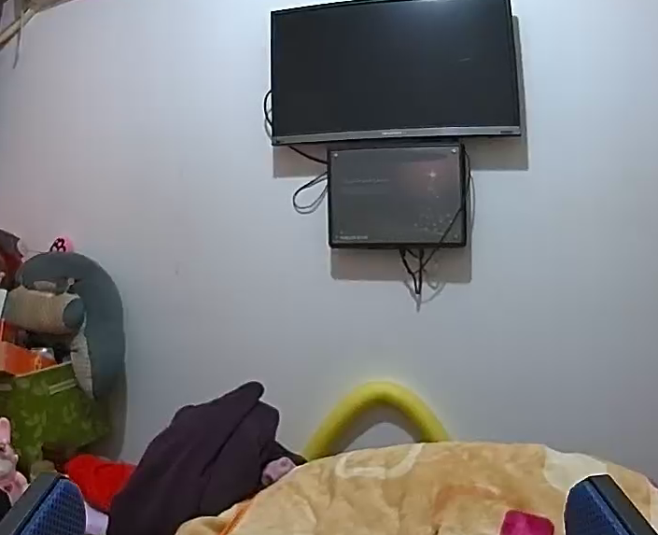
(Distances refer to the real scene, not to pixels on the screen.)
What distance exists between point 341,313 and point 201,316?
47.5 cm

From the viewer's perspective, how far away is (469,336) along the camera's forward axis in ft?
5.413

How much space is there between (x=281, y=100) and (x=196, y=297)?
693 mm

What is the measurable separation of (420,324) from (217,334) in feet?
2.169

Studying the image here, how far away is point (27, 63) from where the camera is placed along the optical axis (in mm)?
2046

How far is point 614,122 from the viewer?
4.939ft

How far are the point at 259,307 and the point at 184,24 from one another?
1019 mm

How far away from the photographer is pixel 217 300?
1.853 m

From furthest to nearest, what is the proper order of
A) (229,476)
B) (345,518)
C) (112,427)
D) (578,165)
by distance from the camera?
(112,427) → (578,165) → (229,476) → (345,518)

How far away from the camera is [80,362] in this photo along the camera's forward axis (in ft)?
5.809

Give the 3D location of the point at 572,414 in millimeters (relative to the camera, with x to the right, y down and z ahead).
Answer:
(729, 424, 1575)

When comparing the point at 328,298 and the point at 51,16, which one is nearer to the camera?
the point at 328,298

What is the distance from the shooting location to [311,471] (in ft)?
3.280

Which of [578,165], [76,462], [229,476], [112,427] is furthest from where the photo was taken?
[112,427]

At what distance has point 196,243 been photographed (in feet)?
6.116

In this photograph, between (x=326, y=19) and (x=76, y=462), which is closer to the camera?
(x=76, y=462)

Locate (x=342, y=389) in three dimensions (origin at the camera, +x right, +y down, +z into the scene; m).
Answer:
(0.041, 0.377, 1.759)

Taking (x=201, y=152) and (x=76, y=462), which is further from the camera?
(x=201, y=152)

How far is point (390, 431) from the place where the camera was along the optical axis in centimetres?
171.1

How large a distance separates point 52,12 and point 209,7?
752 mm

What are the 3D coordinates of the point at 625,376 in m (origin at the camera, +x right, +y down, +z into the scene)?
(0.880, 0.306, 1.528)

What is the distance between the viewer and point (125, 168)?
1.925 metres

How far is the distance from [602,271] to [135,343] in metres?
1.544
